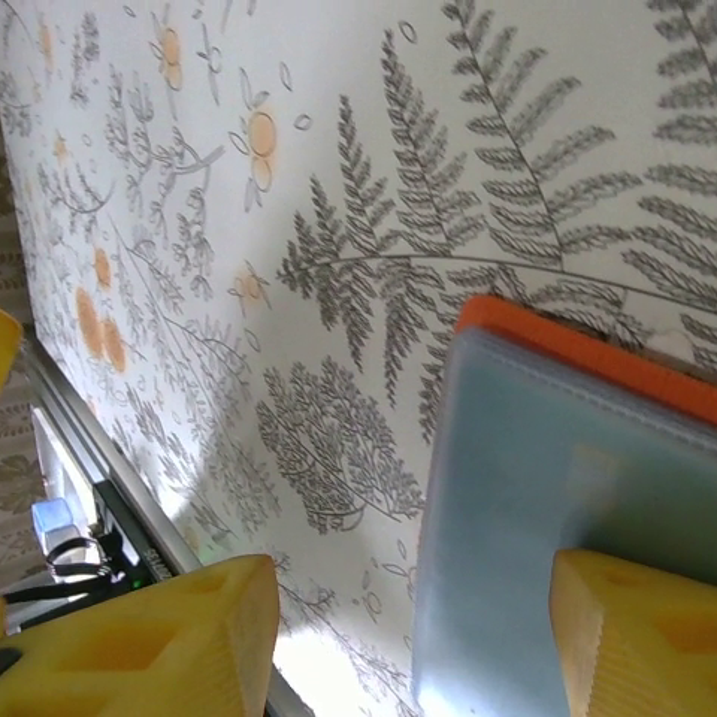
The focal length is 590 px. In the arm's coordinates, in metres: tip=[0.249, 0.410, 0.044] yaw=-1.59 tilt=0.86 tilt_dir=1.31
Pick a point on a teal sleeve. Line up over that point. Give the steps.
Teal sleeve: at (553, 523)
Going straight down, the gripper lands at: (498, 532)
Offset right in the picture ≈ 0.011 m
Offset up in the picture ≈ 0.006 m
Picture right, in the arm's axes = (cos(yaw), sin(yaw)) = (cos(-1.59), sin(-1.59)) = (-0.019, -1.000)
Picture up, in the arm's axes = (-sin(yaw), cos(yaw)) = (1.000, -0.019)
Move = offset right × picture right + offset up × picture up = 0.011 × (-0.019, -1.000) + 0.006 × (1.000, -0.019) = (0.006, -0.011) m
Target = tip + move = (0.249, 0.410) + (0.006, -0.011) = (0.255, 0.399) m
Length of the move = √(0.006² + (-0.011)²) = 0.013 m
Already lined up (within 0.02 m)? 0.013 < 0.02, so yes
